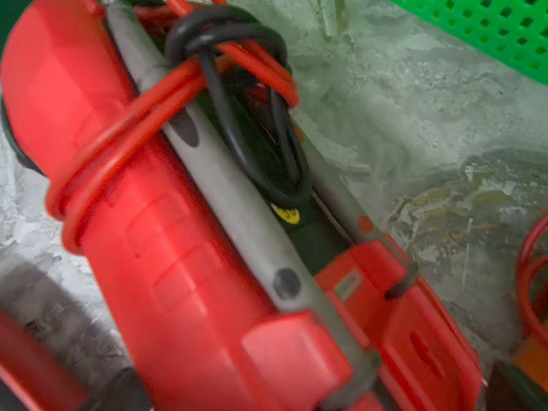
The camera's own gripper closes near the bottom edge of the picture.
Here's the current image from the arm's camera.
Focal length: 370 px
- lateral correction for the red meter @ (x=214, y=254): Left by 0.9 inches
